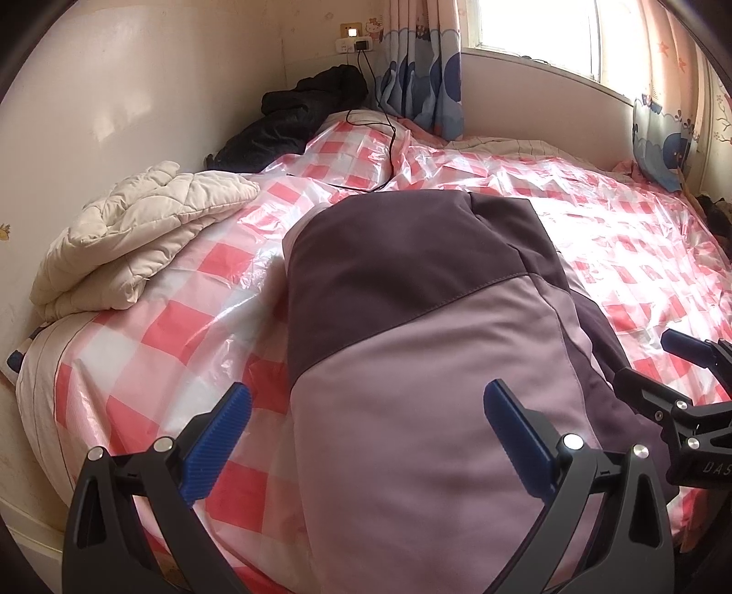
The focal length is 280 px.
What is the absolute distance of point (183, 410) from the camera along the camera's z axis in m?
0.182

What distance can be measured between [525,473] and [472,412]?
0.054 meters

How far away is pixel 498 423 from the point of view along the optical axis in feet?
0.305

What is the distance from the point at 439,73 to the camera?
0.722 m

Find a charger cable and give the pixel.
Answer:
[390, 151]

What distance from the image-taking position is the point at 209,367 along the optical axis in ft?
0.727

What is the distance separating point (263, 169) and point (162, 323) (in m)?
0.515

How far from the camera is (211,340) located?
23.1 cm

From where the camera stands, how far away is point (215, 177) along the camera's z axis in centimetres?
33.2

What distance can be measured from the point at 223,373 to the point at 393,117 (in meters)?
0.995

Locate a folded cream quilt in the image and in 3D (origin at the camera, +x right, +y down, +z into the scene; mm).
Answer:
[137, 238], at (-216, -64, 192)

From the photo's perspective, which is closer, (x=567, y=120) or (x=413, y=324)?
(x=413, y=324)

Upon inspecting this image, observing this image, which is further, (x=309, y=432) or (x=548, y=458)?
(x=309, y=432)

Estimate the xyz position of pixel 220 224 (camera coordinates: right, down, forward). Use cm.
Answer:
(-20.0, -11.1, 33.4)

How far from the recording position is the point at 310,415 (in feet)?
0.497

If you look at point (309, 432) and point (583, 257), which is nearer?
point (309, 432)

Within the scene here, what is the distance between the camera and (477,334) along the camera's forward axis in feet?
0.482

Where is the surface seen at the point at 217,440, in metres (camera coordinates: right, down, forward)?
(-0.051, 0.045, 0.077)

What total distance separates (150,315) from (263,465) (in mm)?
171
